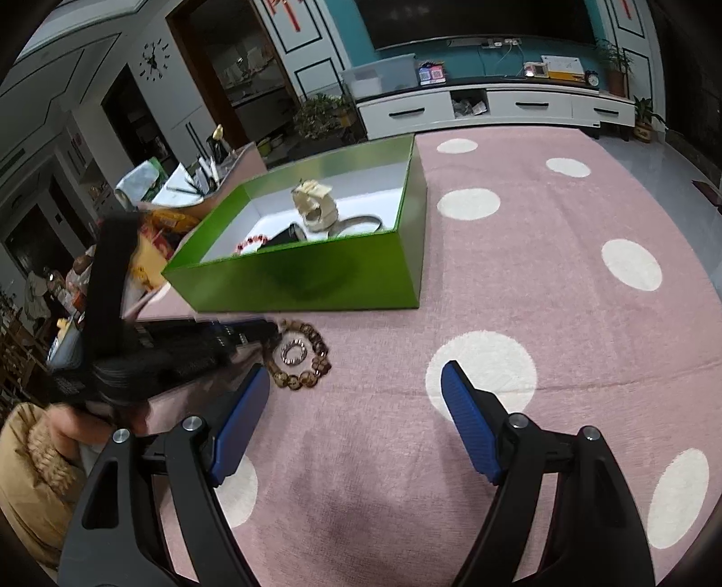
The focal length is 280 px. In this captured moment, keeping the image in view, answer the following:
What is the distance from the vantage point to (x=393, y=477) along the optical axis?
134mm

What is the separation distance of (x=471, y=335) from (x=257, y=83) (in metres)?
4.52

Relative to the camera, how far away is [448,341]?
0.18 meters

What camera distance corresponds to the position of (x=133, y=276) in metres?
0.39

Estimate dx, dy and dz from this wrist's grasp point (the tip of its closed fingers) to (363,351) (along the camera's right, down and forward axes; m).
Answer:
(0.004, 0.006, 0.072)

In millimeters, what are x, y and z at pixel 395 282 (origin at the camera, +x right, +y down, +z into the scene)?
(26, -8, 194)

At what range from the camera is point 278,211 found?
16.54 inches

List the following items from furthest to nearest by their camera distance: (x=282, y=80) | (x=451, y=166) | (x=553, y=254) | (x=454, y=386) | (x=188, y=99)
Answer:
1. (x=282, y=80)
2. (x=188, y=99)
3. (x=451, y=166)
4. (x=553, y=254)
5. (x=454, y=386)

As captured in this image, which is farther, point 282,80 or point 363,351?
point 282,80

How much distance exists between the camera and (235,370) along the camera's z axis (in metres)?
0.23

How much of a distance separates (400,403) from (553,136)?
50.6cm

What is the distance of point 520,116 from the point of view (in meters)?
1.27

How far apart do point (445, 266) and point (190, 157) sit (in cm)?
323.8

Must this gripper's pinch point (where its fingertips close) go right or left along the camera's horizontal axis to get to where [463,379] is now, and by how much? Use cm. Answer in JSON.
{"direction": "right", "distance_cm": 4.1}

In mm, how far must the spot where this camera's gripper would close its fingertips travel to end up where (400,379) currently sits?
59

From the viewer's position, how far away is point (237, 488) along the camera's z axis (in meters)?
0.15

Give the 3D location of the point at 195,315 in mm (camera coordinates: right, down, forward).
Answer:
(-207, 28, 313)

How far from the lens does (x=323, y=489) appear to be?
13.9 centimetres

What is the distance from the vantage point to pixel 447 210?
0.29 metres

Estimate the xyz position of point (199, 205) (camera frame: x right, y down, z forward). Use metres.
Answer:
(-0.319, -0.178, 0.476)

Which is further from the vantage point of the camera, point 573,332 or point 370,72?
point 370,72

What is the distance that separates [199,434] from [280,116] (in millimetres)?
4025

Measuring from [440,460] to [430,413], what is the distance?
0.03 metres

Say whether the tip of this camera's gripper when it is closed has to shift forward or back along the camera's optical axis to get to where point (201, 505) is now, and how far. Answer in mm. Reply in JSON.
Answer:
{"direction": "back", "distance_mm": 86}

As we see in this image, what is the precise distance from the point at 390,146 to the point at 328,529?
374mm

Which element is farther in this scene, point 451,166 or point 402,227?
point 451,166

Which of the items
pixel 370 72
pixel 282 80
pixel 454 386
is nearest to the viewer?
pixel 454 386
